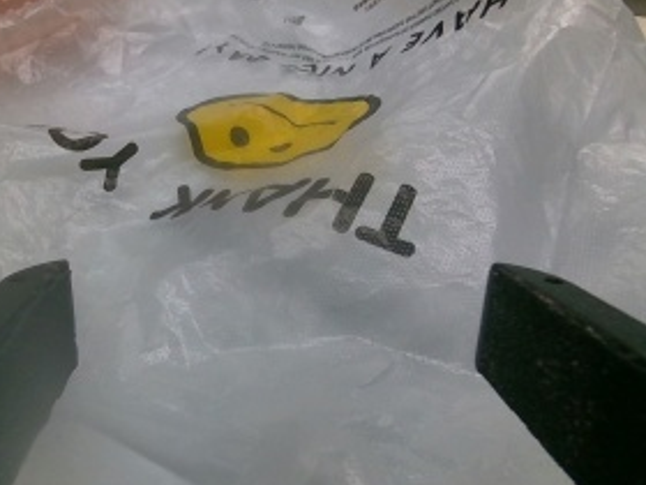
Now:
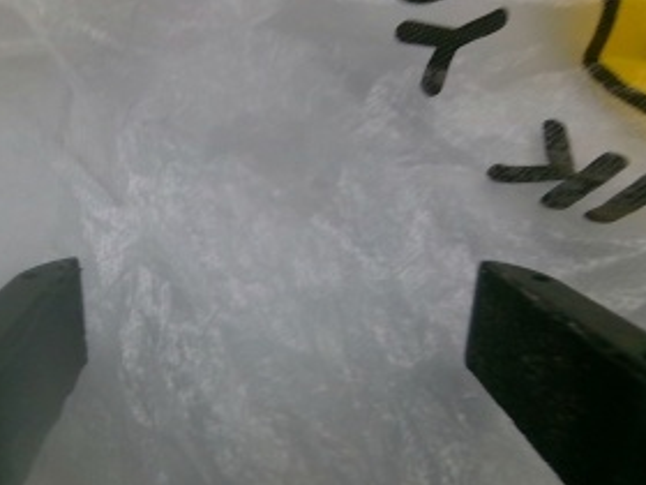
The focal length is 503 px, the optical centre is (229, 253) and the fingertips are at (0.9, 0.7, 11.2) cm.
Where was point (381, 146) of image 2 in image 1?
[90, 221]
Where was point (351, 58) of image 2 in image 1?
[59, 183]
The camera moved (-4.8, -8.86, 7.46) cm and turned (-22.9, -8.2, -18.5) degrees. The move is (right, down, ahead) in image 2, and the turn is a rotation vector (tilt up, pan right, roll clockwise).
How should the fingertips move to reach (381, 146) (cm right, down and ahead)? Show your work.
In image 1: (90, 221)
Lens distortion: small
Corrected for the turn = (90, 221) rotated by (22.9, 8.2, 18.5) degrees = (206, -28)
Disparity in x = 206 - 381 = -175 px
Pixels from centre = 206 - 229 = -23 px
Depth = (focal length * move right - pixels from centre * move ahead) / disparity = (503 * (-4.8) - (-23) * 7.46) / (-175) = (-2414.4 - (-171.58)) / (-175) = -2242.82 / (-175) = 12.8 cm
Right of the camera = (x - centre x) * depth / focal length = (381 - 229) * 12.8 / 503 = 3.9 cm
Down from the camera = (y - centre y) * depth / focal length = (146 - 253) * 12.8 / 503 = -2.7 cm
From the fingertips = (right, down, depth) - fingertips = (3.9, -2.7, 12.8) - (0.9, 0.7, 11.2) = (3.0, -3.4, 1.6) cm
Between the fingers? no
